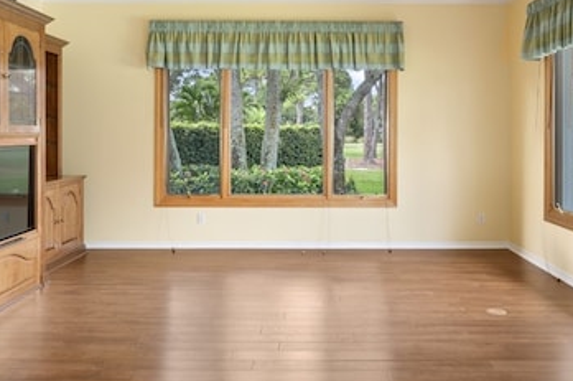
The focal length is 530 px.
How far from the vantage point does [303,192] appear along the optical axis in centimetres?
578

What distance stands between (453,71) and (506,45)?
63 centimetres

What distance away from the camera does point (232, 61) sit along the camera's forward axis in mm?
5463

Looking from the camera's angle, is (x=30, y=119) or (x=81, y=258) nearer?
(x=30, y=119)

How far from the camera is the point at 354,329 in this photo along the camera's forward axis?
345cm

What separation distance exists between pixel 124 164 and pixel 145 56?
117cm

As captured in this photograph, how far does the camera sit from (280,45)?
17.8 ft

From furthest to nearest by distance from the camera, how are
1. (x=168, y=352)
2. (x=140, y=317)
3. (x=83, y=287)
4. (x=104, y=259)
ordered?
(x=104, y=259) → (x=83, y=287) → (x=140, y=317) → (x=168, y=352)

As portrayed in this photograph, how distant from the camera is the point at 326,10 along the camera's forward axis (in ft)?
18.0

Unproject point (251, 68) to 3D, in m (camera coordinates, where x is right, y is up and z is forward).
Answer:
(-0.37, 1.30, 5.52)

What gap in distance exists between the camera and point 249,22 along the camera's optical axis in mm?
5448

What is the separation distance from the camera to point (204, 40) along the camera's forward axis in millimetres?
5473

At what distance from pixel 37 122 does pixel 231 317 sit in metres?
2.22

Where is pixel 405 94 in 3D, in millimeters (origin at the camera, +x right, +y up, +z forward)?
(1294, 1037, 5547)

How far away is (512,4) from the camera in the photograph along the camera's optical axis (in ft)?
17.3

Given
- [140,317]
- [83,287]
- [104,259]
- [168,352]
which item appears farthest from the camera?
[104,259]

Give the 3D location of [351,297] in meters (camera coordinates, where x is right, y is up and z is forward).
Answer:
(0.50, -0.80, 4.08)

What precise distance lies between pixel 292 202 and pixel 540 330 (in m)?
2.94

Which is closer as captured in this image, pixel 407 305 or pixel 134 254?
pixel 407 305

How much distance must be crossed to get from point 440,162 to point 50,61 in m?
4.17

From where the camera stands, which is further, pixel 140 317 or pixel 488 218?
pixel 488 218

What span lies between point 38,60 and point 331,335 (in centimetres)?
313

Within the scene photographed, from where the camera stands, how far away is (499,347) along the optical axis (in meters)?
3.14
